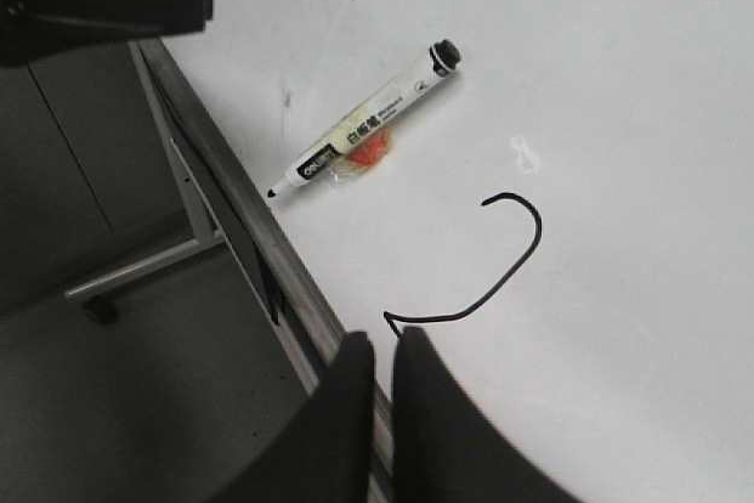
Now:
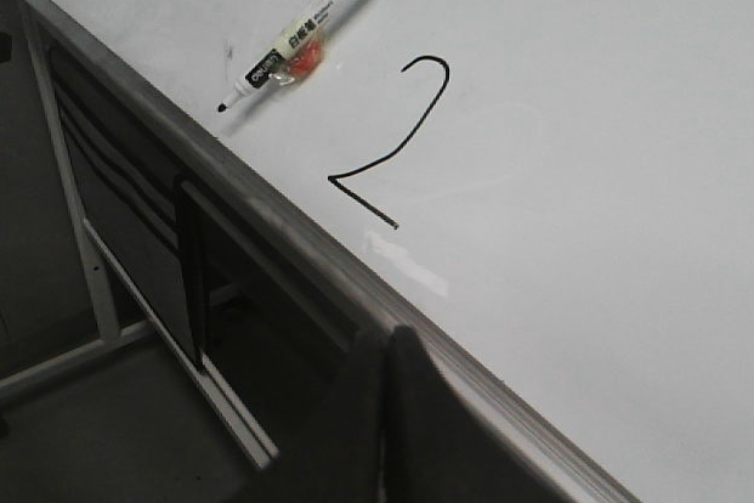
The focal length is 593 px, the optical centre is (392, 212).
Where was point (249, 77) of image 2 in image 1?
[301, 170]
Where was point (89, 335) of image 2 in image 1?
[184, 230]
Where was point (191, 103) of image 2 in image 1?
[245, 154]
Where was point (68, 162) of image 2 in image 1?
[151, 85]
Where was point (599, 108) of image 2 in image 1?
[737, 369]
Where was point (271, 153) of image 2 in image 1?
[325, 255]
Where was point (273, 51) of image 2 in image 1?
[329, 146]
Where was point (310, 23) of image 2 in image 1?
[373, 120]
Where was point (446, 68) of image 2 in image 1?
[537, 223]
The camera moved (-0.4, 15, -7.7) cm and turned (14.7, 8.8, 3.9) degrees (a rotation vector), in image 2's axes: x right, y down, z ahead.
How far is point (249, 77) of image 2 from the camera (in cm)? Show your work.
Match in image 1: (301, 170)
Lens distortion: small
Corrected for the turn = (301, 170) rotated by (-14.7, -8.8, -3.9) degrees = (204, 335)
Shift in y = 335 - 77 = 258 px
Pixels from centre = 335 - 212 = 123 px
Depth = (focal length * move down - pixels from centre * move ahead) / shift = (593 * 15 - 123 * (-7.7)) / 258 = (8895 - (-947.1)) / 258 = 9842.1 / 258 = 38.1 cm
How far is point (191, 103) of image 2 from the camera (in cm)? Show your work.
Match in image 1: (245, 154)
Lens distortion: small
Corrected for the turn = (245, 154) rotated by (-14.7, -8.8, -3.9) degrees = (143, 322)
Shift in y = 322 - 103 = 219 px
Pixels from centre = 322 - 212 = 110 px
Depth = (focal length * move down - pixels from centre * move ahead) / shift = (593 * 15 - 110 * (-7.7)) / 219 = (8895 - (-847)) / 219 = 9742 / 219 = 44.5 cm
